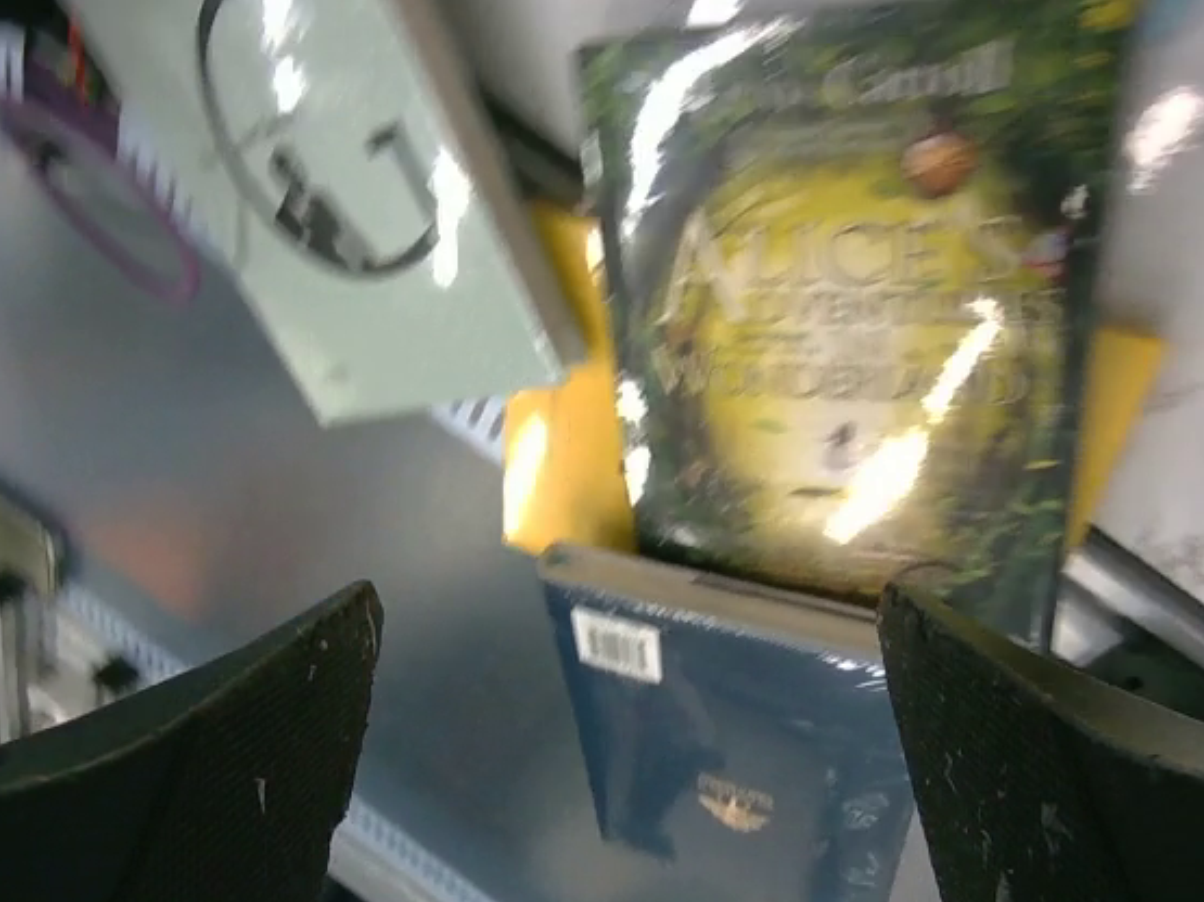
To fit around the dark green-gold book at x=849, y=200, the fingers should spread 14.7cm.
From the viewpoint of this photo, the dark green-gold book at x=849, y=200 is 24.5cm away.
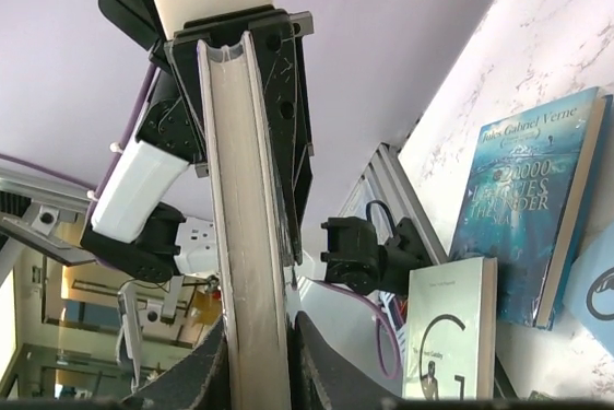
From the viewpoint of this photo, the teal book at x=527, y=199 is 40.9cm away.
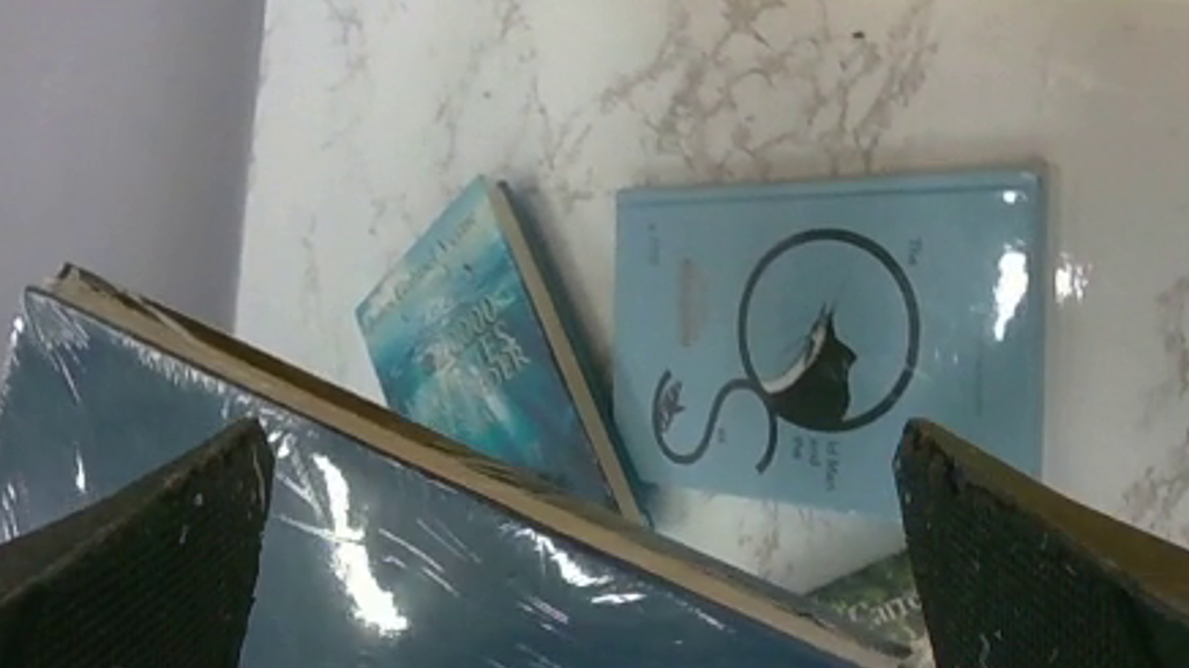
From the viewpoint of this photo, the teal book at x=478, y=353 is 59.3cm away.
